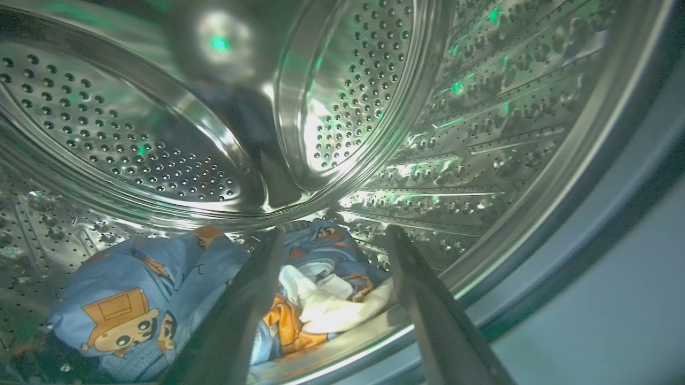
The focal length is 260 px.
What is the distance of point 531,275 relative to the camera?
0.107 meters

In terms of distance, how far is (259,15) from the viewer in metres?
0.259

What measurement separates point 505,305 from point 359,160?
0.274 m

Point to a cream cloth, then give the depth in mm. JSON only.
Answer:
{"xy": [326, 307], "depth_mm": 175}

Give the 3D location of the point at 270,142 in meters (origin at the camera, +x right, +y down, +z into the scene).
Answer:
(-0.093, -0.055, 0.341)

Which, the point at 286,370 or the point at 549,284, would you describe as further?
the point at 286,370

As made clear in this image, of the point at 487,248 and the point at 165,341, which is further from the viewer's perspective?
the point at 165,341

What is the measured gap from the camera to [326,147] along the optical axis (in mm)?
365

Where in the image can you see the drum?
(134, 134)

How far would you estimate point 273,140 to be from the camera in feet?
1.119

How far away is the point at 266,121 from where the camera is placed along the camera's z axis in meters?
0.326

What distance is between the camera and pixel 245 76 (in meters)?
0.293

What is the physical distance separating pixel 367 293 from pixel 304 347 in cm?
5.6

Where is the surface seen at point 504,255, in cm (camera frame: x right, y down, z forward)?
(7.4, 3.2, 11.8)

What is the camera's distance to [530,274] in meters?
0.108

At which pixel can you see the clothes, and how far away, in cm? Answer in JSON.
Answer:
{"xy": [134, 299], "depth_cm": 19.6}

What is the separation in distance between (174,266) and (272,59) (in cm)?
23.2

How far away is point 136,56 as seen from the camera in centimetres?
25.0

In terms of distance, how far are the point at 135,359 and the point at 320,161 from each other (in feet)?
0.907

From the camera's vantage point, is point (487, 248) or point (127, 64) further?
point (127, 64)
